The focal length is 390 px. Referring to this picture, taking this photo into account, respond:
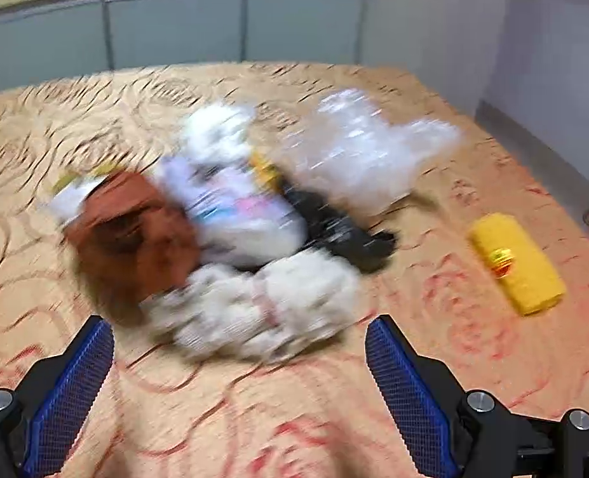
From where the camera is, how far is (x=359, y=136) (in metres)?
0.234

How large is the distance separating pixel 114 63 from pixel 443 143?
90.1cm

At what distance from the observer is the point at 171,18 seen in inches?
32.85

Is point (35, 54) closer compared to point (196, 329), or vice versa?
point (196, 329)

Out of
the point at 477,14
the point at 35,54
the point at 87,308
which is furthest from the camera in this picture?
the point at 477,14

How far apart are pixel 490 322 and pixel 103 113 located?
38.2cm

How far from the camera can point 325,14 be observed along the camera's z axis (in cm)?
99.5

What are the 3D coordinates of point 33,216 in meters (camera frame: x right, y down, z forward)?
(-0.182, -0.014, 0.230)

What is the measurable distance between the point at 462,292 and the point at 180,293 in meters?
0.172

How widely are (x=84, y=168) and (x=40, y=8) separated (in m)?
0.754

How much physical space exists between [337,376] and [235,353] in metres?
0.050

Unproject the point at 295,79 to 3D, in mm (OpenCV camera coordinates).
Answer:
(6, -195, 452)

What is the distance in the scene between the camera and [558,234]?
0.290 metres

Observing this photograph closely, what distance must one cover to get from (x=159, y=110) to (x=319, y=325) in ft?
0.947

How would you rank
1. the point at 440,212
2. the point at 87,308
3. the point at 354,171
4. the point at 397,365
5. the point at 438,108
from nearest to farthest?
the point at 397,365
the point at 87,308
the point at 354,171
the point at 440,212
the point at 438,108

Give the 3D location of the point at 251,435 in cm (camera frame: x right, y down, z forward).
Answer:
(-1.6, 8.5, 15.4)

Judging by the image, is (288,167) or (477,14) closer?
(288,167)

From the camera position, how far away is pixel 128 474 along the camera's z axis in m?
0.131

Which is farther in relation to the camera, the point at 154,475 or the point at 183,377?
the point at 183,377

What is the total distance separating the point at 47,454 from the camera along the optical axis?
0.195 feet

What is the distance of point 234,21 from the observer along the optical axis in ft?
2.988

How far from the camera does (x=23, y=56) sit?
0.718 m

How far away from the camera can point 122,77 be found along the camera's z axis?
41.7 cm
